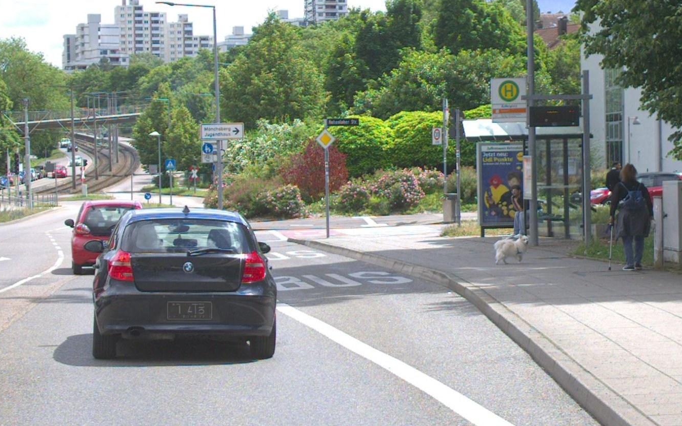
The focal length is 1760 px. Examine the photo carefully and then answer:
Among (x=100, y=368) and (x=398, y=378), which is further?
(x=100, y=368)

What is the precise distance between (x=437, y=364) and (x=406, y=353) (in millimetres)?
1206

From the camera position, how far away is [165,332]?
1536 cm

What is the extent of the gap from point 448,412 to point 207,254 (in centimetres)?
376

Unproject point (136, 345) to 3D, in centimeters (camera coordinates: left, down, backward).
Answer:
(185, 119, -1584)

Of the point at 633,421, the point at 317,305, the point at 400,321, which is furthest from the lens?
the point at 317,305

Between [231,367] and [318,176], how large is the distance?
169 ft

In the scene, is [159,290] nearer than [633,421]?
No

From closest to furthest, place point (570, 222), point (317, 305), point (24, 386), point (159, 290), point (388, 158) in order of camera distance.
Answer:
point (24, 386)
point (159, 290)
point (317, 305)
point (570, 222)
point (388, 158)

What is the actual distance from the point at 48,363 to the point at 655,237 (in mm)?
12341

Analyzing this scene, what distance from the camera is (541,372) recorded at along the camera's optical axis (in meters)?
14.9

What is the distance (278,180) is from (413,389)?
192 feet

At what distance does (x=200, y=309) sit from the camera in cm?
1536

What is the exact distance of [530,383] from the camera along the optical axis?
14.1 metres

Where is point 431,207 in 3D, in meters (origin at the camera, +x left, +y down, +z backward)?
(-3.38, -0.19, -65.56)

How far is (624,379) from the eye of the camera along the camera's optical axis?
13.1m

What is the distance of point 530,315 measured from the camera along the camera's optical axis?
63.9 ft

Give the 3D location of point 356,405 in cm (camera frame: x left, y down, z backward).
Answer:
(-11, 141, -1298)

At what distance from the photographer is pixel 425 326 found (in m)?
20.0

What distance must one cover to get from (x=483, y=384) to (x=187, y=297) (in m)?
2.85

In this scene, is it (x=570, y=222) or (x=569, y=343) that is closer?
(x=569, y=343)

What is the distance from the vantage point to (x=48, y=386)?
47.1 feet

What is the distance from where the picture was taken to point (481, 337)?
18.5 m
